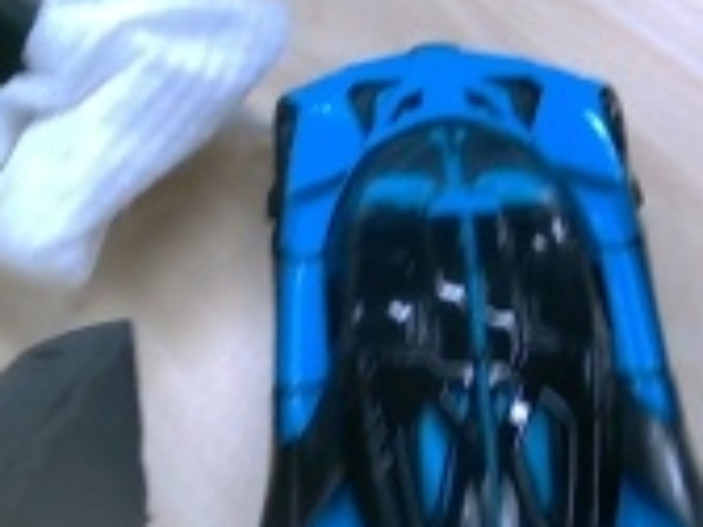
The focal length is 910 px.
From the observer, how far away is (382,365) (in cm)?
13.3

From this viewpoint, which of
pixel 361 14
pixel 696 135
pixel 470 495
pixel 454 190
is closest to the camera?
pixel 470 495

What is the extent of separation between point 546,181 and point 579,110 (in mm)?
21

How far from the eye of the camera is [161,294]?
7.18 inches

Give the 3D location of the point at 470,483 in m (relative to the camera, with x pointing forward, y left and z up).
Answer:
(0.122, -0.016, -0.030)

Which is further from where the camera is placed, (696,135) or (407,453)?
(696,135)

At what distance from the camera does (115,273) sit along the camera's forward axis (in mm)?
186

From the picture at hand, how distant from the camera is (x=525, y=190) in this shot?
15.8cm

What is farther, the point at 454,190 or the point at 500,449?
the point at 454,190

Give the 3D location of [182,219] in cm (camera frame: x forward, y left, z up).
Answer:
(19.4, 3.5, 0.9)

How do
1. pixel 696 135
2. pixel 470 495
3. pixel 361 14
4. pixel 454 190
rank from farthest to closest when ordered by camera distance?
pixel 361 14 > pixel 696 135 > pixel 454 190 > pixel 470 495

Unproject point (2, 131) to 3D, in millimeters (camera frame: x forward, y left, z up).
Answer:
(169, 63, 24)

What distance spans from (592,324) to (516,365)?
0.048 feet

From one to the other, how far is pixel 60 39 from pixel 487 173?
7.9 centimetres

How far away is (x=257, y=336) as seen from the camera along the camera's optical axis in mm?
175

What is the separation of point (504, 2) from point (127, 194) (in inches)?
4.54

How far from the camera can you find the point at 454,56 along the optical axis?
196 mm

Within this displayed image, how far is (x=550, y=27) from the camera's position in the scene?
0.224m

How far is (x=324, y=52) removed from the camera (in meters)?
0.224

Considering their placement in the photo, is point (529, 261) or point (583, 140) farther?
point (583, 140)

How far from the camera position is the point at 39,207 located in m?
0.161

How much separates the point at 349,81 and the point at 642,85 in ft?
0.231

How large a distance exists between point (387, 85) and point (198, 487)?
0.088 m
